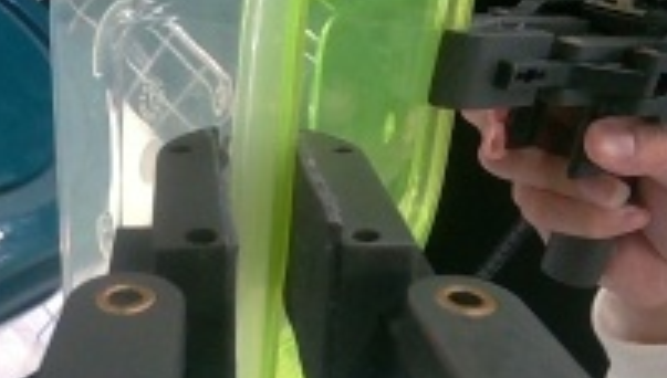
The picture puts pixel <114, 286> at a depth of 7.4 cm.
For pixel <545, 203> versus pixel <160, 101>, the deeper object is pixel <545, 203>.
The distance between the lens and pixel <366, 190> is 9.7 cm.
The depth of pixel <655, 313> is 33.6 cm.
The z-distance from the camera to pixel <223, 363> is 8.2 cm.
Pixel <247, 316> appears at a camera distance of 10.9 cm.
